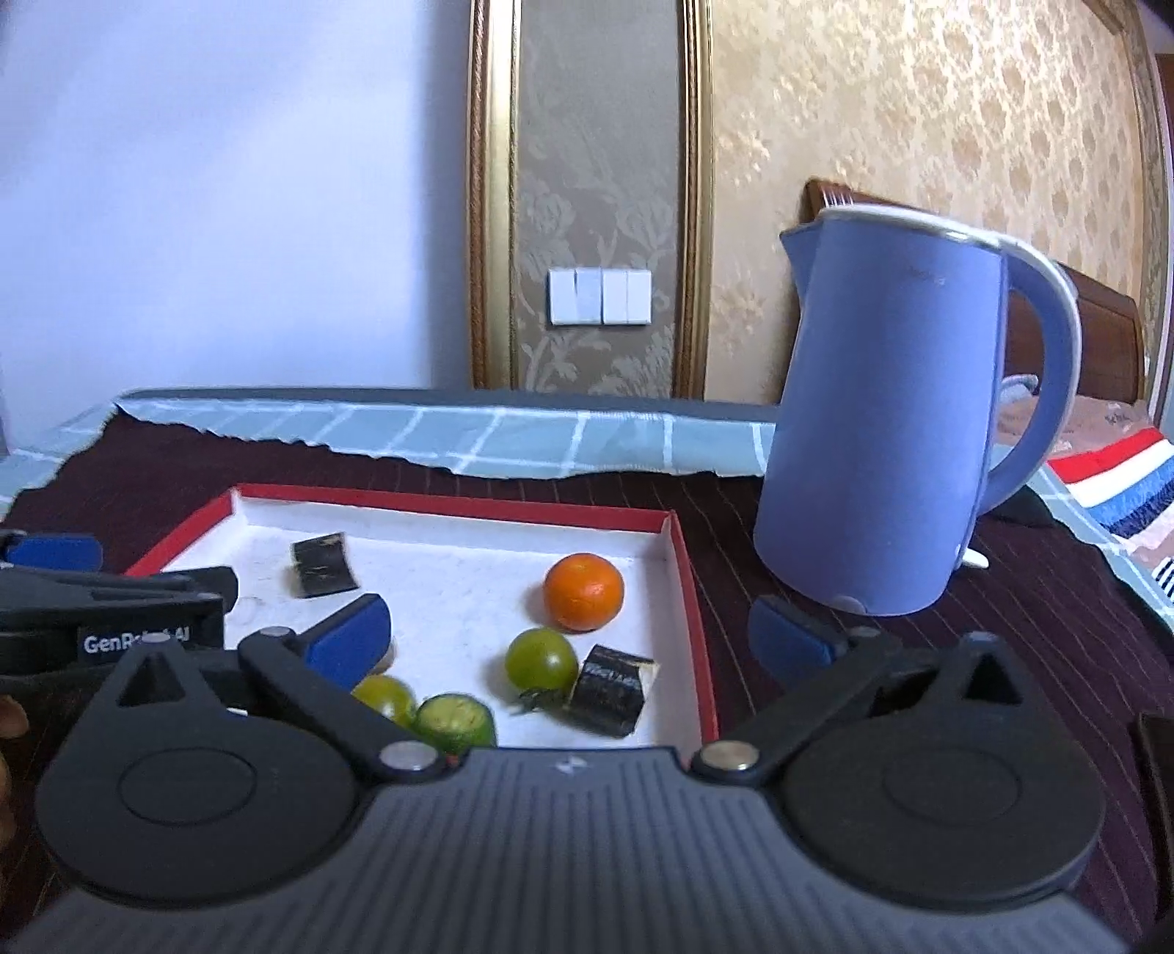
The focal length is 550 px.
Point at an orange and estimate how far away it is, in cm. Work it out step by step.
Pixel: (580, 588)
Edge pixels: (548, 611), (618, 571)
Size in the image = √((618 - 548)² + (611 - 571)²) = 81 px
Real size ≈ 4.1 cm
Depth = focal length × real size / size in the image = 550 × 4.1 / 81 = 27.8 cm
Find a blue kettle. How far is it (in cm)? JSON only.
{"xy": [878, 485], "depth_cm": 26.6}
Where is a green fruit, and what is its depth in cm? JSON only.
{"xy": [540, 660], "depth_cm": 22.2}
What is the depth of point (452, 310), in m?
0.94
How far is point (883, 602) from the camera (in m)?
0.28
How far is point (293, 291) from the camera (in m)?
0.88
